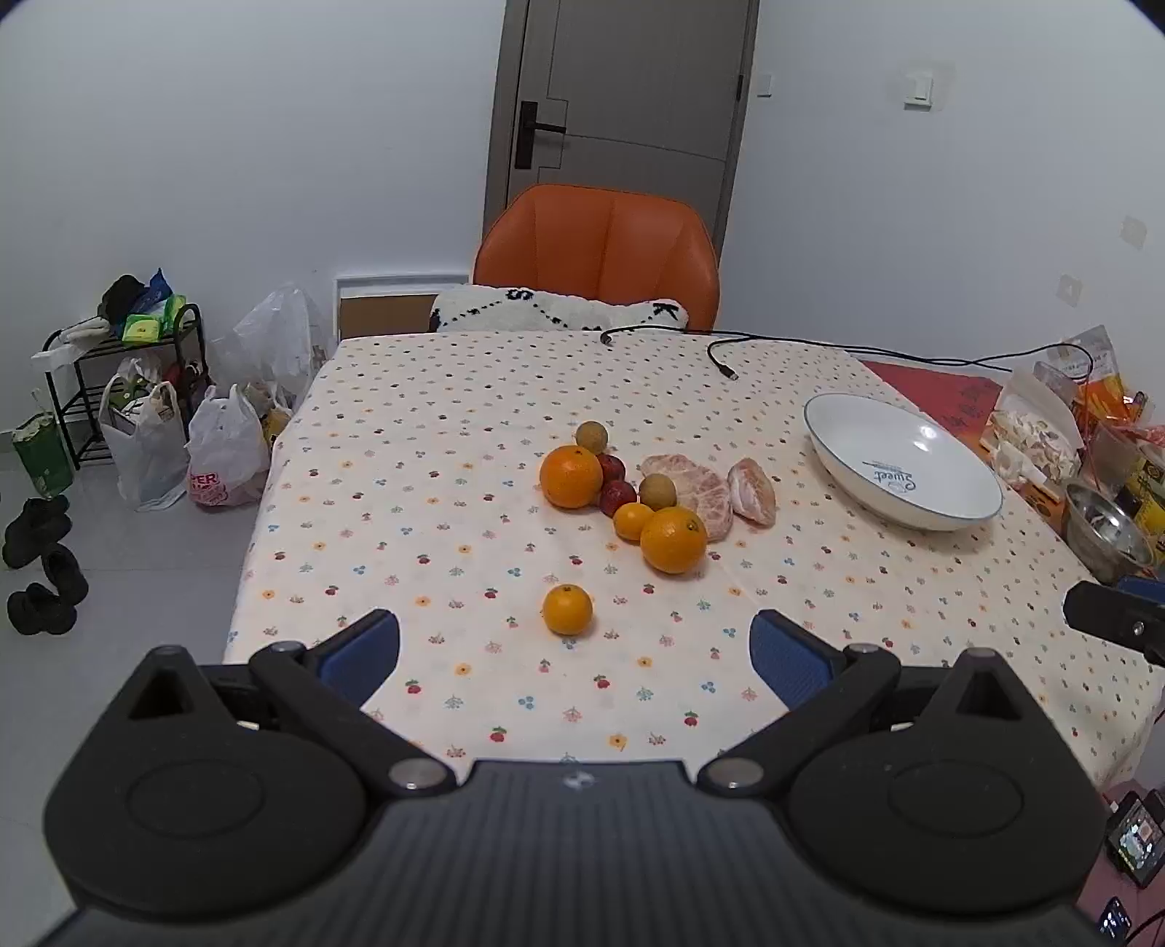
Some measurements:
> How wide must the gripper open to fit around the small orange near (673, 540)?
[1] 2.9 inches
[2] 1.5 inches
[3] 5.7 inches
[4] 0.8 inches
2
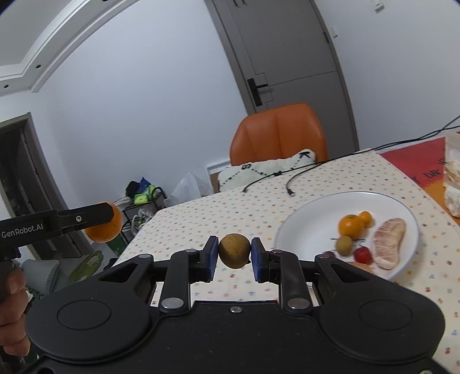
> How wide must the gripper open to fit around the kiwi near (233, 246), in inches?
0.7 inches
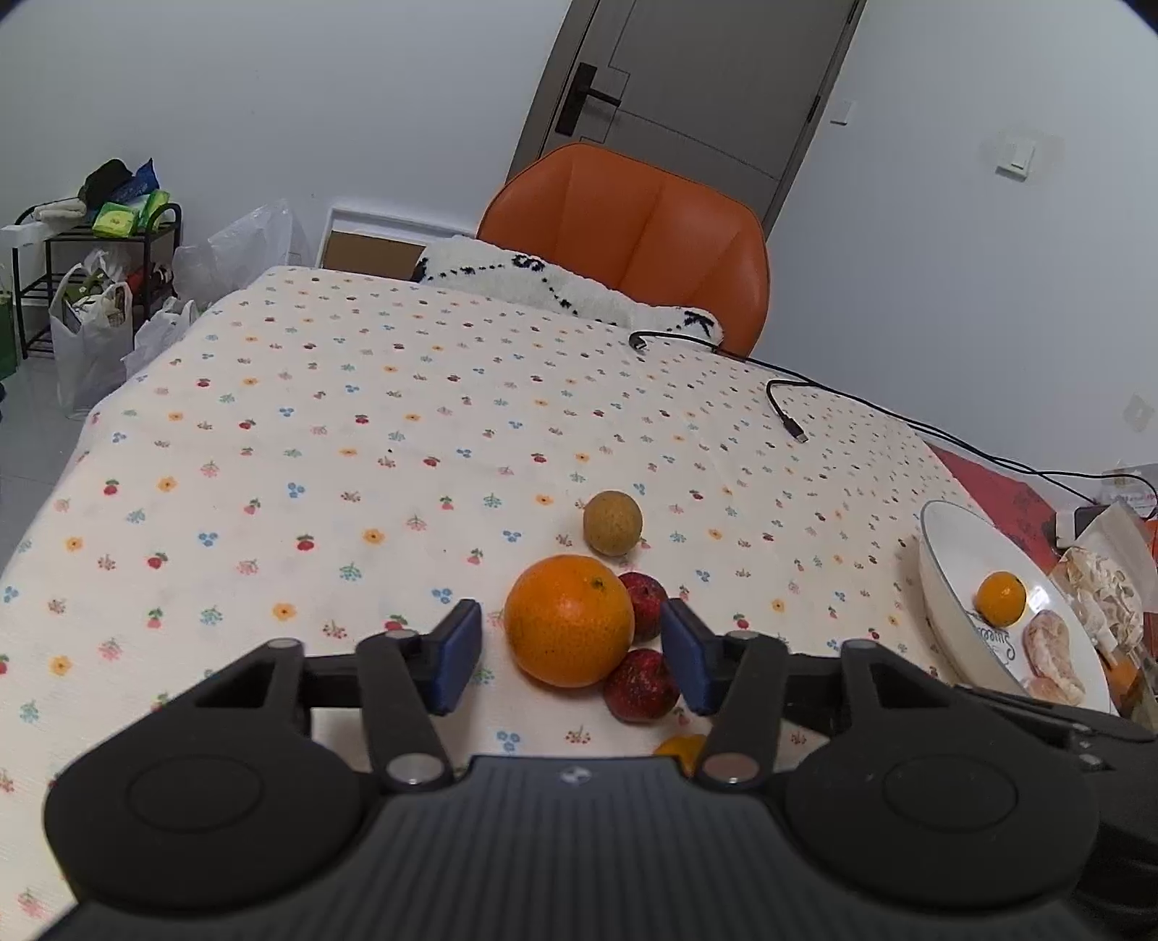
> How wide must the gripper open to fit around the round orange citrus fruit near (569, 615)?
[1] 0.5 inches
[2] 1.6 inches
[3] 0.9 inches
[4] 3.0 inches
2
